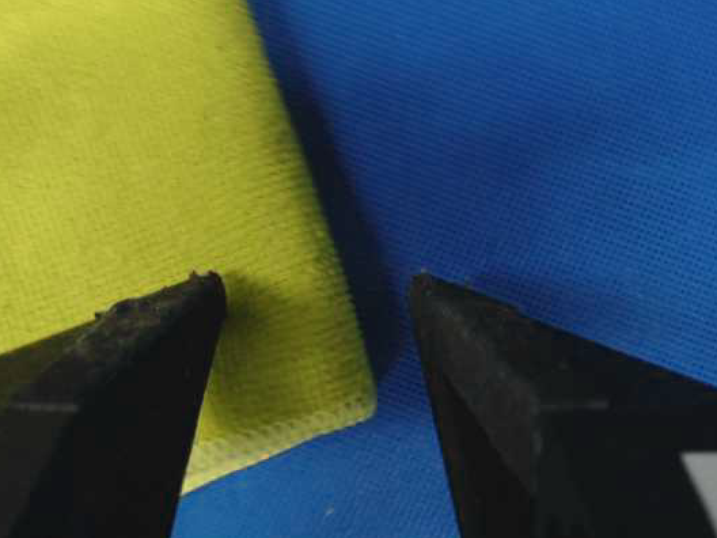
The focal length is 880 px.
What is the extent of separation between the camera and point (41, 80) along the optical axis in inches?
6.47

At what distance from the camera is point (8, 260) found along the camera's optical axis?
0.169m

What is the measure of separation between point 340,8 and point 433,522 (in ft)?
0.332

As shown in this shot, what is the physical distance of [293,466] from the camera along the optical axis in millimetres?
170

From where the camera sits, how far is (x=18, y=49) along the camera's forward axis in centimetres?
16.6

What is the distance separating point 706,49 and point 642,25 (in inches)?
0.51

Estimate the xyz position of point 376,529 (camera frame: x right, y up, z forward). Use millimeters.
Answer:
(3, -50, 169)

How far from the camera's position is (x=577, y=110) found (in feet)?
0.562

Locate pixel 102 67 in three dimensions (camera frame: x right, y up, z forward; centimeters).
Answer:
(-4.8, 3.8, 16.5)

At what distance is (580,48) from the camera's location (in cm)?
17.2

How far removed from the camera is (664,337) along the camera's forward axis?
171 mm

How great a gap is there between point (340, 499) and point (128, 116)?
0.272 feet

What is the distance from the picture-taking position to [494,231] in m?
0.171

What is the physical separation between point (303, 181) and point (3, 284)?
0.063 meters

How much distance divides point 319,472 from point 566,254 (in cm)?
6.3

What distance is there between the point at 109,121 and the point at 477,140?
0.070 metres

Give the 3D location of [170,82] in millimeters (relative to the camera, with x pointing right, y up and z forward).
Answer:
(-35, 35, 164)

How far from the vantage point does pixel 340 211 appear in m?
0.172
